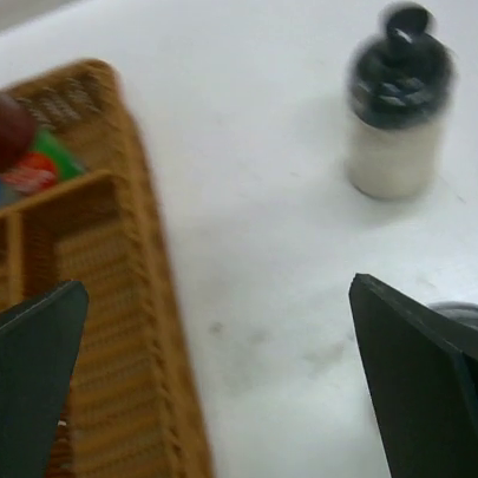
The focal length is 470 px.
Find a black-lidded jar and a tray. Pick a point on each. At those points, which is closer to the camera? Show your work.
Black-lidded jar: pixel (401, 70), depth ≈ 25.0 cm
Tray: pixel (131, 447), depth ≈ 31.2 cm
Depths: 25.0 < 31.2
Closer: black-lidded jar
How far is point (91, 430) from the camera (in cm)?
32.3
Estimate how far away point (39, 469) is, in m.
0.113
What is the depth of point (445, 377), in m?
0.082
